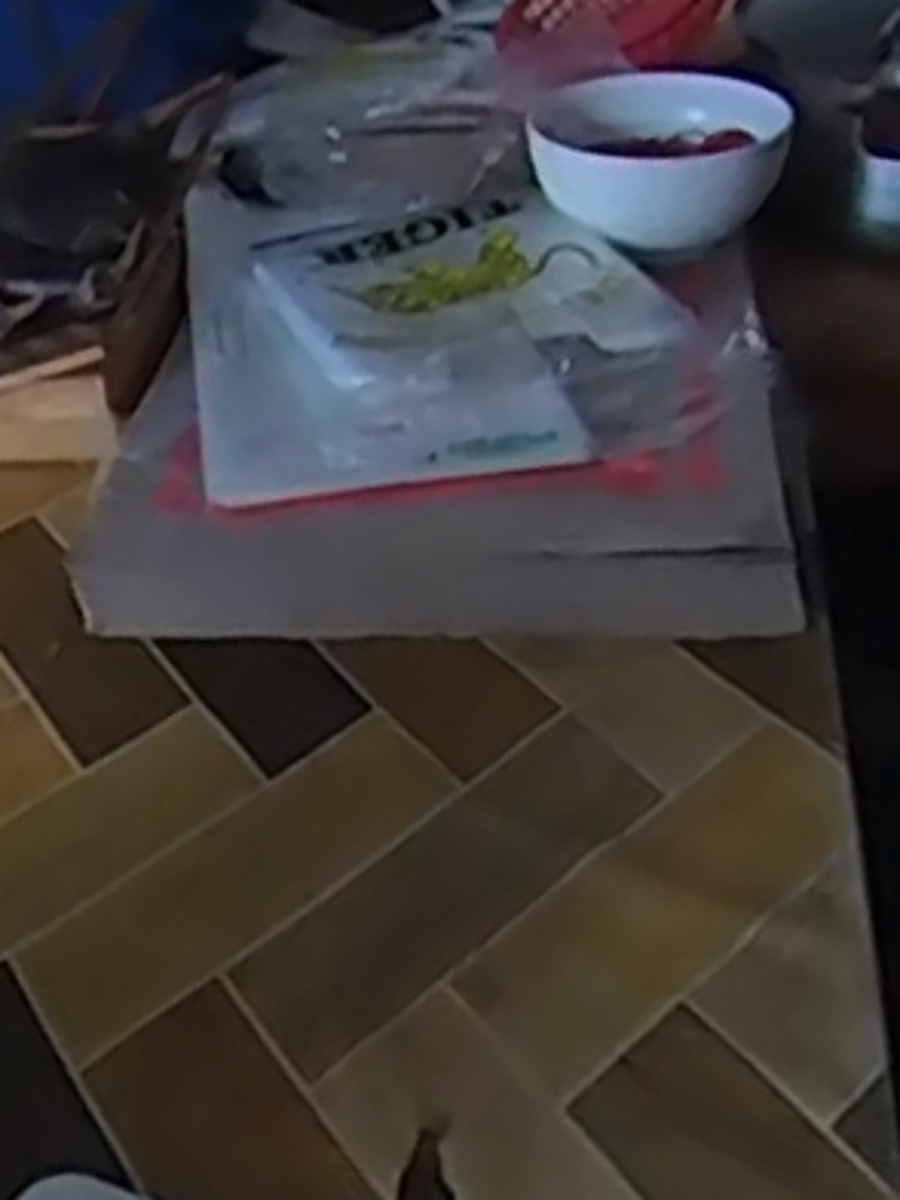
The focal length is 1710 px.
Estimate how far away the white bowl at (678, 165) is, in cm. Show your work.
Edge pixels: (527, 148), (790, 148)
Physical size ≈ 13.2 cm
Apparent size = 790 − 527 = 263 px
Distance = focal length × physical size / apparent size = 1710 × 13.2 / 263 = 85.8 cm
